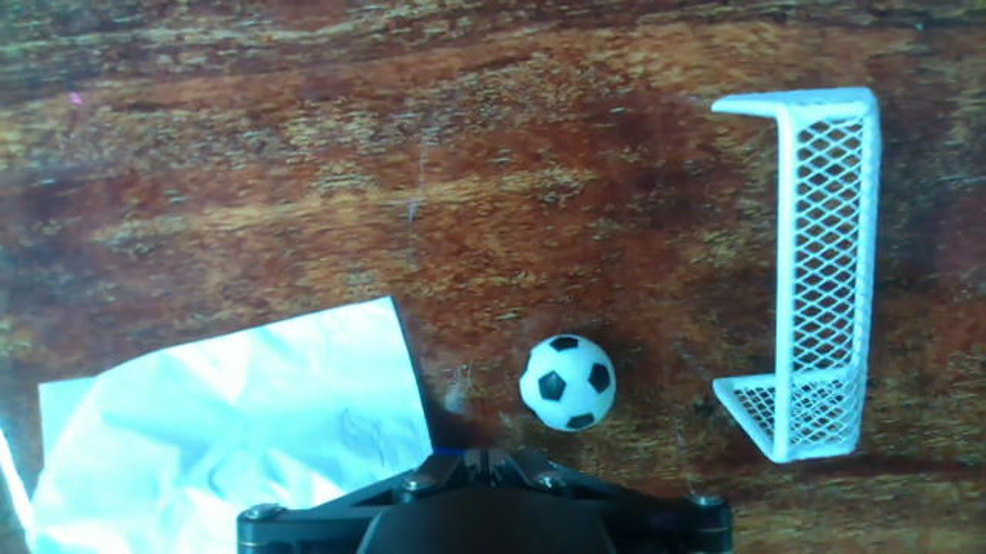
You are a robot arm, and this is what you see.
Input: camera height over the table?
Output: Approx. 260 millimeters
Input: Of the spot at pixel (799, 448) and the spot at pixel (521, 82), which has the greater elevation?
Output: The spot at pixel (799, 448)
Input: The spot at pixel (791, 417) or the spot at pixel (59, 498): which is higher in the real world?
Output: The spot at pixel (791, 417)
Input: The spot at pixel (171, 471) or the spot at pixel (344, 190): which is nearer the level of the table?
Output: The spot at pixel (344, 190)
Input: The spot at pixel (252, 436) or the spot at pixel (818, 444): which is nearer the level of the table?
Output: The spot at pixel (252, 436)
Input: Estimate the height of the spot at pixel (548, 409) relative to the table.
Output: Approx. 32 millimeters
